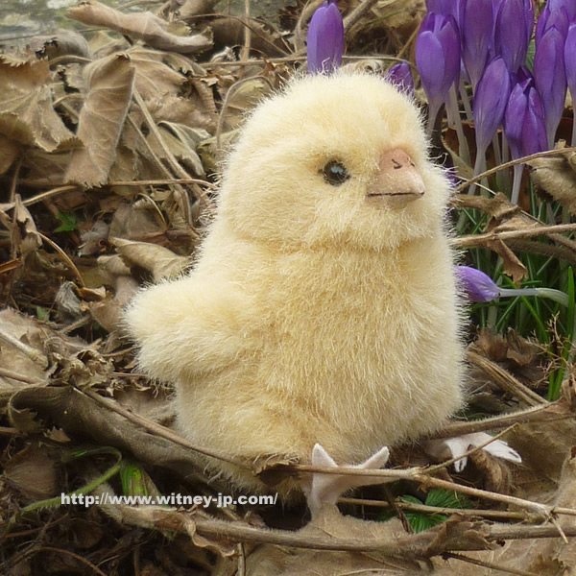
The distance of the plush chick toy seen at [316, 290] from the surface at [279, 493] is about 64 mm.
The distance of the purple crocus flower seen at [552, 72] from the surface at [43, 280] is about 204 mm.
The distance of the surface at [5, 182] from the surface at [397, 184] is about 219 mm.
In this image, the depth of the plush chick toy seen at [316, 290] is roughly 347 mm.
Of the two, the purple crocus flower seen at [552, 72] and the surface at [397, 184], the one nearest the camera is the surface at [397, 184].
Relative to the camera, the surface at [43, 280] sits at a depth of 467 mm.
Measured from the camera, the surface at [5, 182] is 501 mm away.
